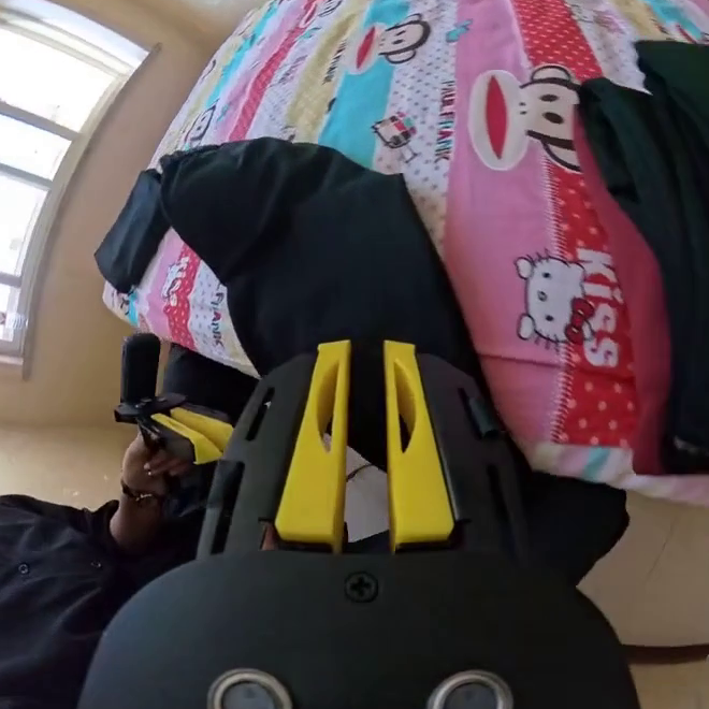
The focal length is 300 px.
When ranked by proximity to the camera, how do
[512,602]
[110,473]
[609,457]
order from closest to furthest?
1. [512,602]
2. [609,457]
3. [110,473]

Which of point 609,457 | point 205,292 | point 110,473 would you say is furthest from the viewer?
point 110,473

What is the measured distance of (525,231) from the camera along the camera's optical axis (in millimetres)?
251

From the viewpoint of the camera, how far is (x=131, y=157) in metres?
1.10

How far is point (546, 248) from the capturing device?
9.45 inches

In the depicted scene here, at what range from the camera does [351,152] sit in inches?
15.18

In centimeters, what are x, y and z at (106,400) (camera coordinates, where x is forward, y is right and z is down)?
(135.3, -139.6, 25.5)

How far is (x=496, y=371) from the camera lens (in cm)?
25.6

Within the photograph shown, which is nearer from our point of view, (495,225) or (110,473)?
(495,225)

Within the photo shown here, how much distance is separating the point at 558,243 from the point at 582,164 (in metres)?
0.10

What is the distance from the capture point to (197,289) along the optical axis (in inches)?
20.28

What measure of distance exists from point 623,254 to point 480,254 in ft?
0.46

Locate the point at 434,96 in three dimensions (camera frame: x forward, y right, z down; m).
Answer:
(0.331, 0.113, -0.373)

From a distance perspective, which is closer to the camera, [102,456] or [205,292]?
[205,292]

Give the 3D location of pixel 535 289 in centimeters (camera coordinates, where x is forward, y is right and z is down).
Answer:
(24.2, 16.5, -5.9)

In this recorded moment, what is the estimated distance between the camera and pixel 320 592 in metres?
0.04

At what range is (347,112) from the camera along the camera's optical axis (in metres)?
0.41

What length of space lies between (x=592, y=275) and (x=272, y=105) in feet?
2.30

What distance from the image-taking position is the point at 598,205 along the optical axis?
211 mm

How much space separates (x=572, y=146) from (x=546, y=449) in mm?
322

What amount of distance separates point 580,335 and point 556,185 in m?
0.16

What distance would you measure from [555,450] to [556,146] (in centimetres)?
32.1

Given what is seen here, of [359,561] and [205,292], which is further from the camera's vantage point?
[205,292]
